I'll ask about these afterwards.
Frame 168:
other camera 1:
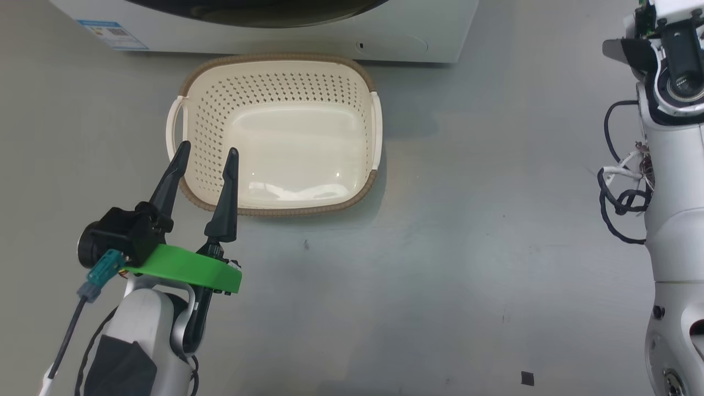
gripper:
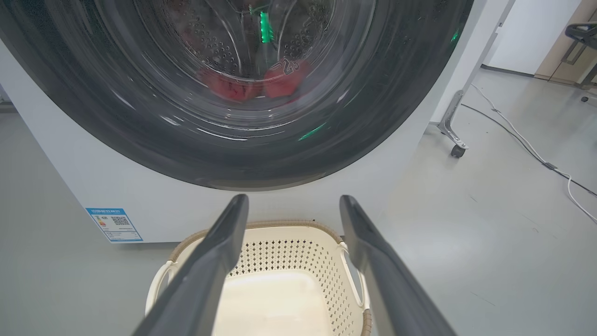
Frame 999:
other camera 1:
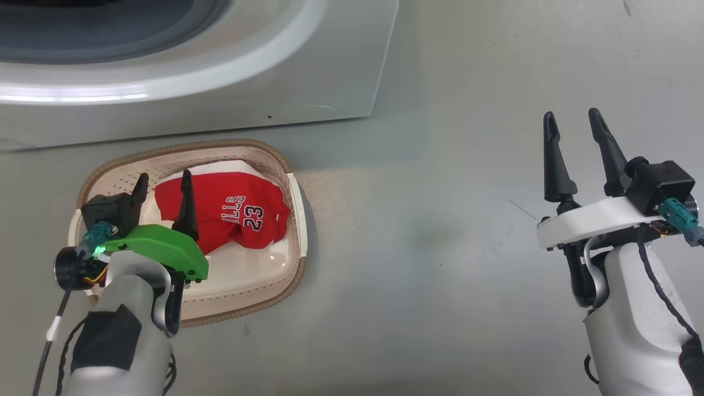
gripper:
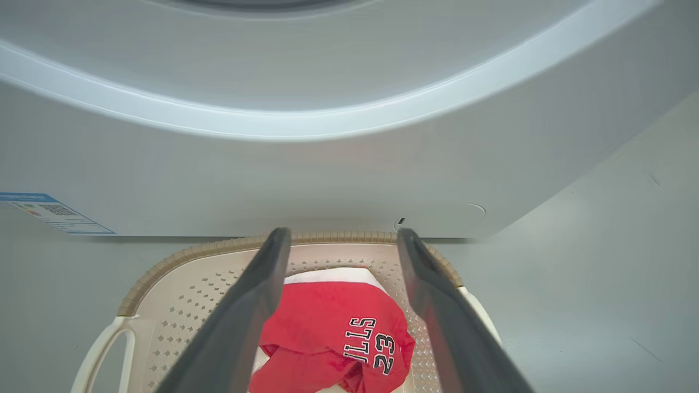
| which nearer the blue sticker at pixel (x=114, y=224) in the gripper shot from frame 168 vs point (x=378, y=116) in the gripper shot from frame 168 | Point (x=378, y=116) in the gripper shot from frame 168 |
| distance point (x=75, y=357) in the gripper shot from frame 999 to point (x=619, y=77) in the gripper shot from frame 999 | 18 inches |
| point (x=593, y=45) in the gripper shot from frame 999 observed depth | 5 inches |
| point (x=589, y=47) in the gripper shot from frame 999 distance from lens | 5 inches |
